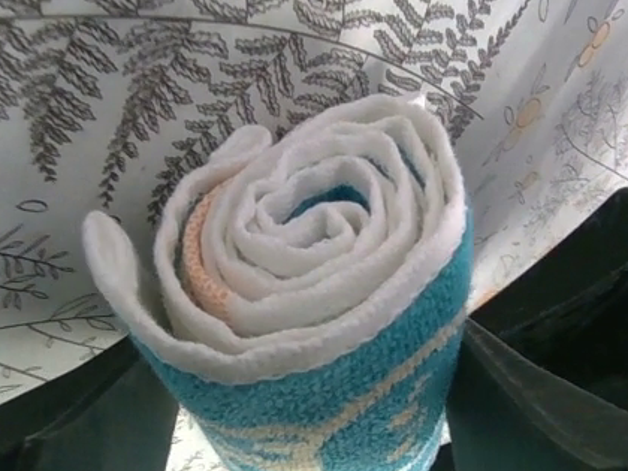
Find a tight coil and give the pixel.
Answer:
(313, 278)

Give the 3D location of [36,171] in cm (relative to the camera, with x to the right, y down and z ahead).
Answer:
(-4.4, -1.0, 10.2)

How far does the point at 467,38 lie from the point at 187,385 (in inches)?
4.43

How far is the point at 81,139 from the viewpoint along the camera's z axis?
0.343 feet

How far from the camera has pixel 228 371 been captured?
0.09 meters

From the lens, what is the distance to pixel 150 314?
0.335 ft

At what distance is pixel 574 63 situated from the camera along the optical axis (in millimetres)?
215

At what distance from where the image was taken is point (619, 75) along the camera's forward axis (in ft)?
0.81

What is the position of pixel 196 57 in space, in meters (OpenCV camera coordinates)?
(-0.020, -0.030, 0.110)

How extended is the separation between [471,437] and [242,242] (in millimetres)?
54

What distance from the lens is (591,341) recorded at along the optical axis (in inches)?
7.74

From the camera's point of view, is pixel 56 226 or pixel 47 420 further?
pixel 56 226

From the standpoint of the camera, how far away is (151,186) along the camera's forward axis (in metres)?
0.12

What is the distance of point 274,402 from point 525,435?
0.121ft

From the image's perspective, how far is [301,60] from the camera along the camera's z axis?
0.13m

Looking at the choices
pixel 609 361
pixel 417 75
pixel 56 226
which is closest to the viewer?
pixel 56 226

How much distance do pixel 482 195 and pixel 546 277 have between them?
4.6 centimetres

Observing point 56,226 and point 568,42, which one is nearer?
point 56,226
